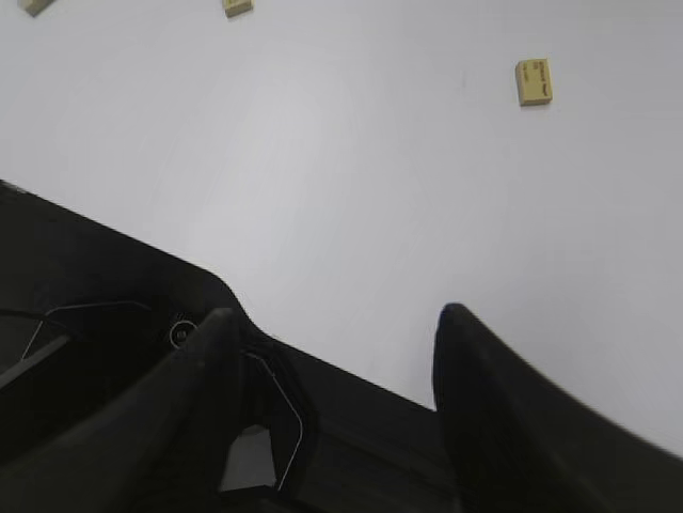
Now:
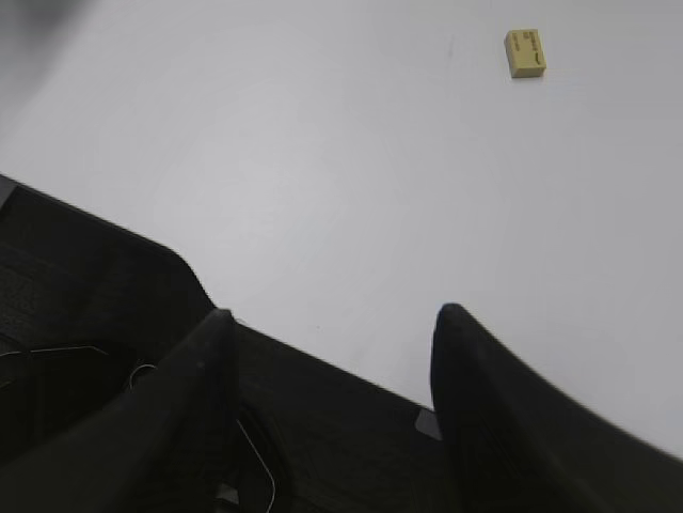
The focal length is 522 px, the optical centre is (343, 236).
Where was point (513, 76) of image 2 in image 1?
[522, 104]
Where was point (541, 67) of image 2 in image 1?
[548, 98]
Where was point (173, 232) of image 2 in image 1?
[218, 259]
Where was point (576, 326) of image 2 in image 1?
[567, 340]
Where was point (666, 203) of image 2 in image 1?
[656, 227]
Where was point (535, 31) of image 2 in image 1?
[544, 61]
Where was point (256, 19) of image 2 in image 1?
[282, 52]
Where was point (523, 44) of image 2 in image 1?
[532, 74]
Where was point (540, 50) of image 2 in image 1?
[548, 81]
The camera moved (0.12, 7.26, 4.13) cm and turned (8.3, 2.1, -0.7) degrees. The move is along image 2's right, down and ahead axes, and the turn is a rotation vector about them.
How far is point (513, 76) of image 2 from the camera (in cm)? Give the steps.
In image 1: (522, 104)
Lens distortion: small
Without the rotation = (522, 104) rotated by (-8.3, -2.1, 0.7) degrees = (498, 185)
Shift in y = 185 - 76 = 109 px
Pixels from centre = 185 - 236 = -51 px
Depth = (focal length * move down - pixels from centre * move ahead) / shift = (522 * 7.26 - (-51) * 4.13) / 109 = (3789.72 - (-210.63)) / 109 = 4000.35 / 109 = 36.7 cm
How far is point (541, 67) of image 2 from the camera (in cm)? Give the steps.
In image 1: (548, 98)
Lens distortion: small
Without the rotation = (548, 98) rotated by (-8.3, -2.1, 0.7) degrees = (522, 180)
Shift in y = 180 - 67 = 113 px
Pixels from centre = 180 - 236 = -56 px
Depth = (focal length * move down - pixels from centre * move ahead) / shift = (522 * 7.26 - (-56) * 4.13) / 113 = (3789.72 - (-231.28)) / 113 = 4021 / 113 = 35.6 cm
